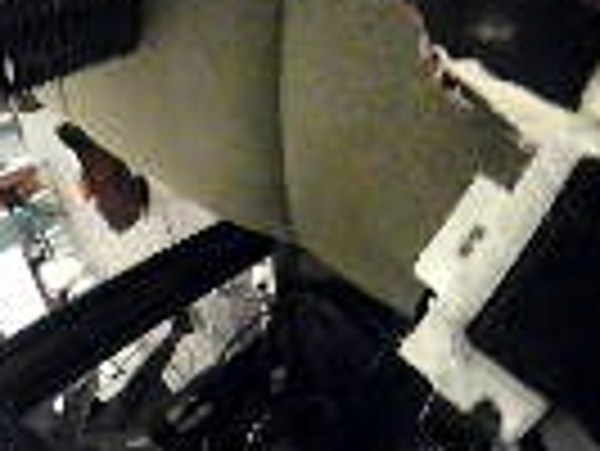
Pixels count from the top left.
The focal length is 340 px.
Q: Find the depth of the spot at pixel column 390, row 245. Give it in inches.
A: roughly 6.8 inches
Q: Find the depth of the spot at pixel column 87, row 29. Give it in inches.
A: roughly 8.2 inches
Q: Find the depth of the spot at pixel column 214, row 340. Give it in inches.
A: roughly 76.3 inches
Q: Find the depth of the spot at pixel column 254, row 128. Give it in inches.
A: roughly 8.1 inches
Q: Find the depth of the spot at pixel column 182, row 205. Give it in inches.
A: roughly 59.1 inches
Q: Find the depth of the spot at pixel column 96, row 227. Give it in inches.
A: roughly 121.7 inches
Q: Estimate depth: the spot at pixel column 137, row 115. Give it in inches.
A: roughly 12.5 inches
